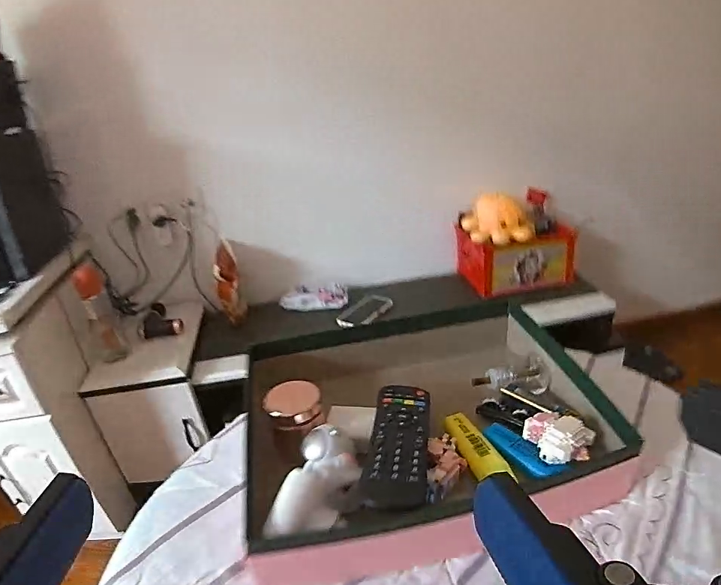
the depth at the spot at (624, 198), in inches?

58.0 inches

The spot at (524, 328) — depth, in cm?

44.2 centimeters

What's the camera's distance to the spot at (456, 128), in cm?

128.4 centimeters

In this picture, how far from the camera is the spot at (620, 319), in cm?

167.1 centimeters

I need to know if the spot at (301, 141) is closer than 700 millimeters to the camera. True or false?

false

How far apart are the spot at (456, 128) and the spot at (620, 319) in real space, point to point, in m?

1.033 meters

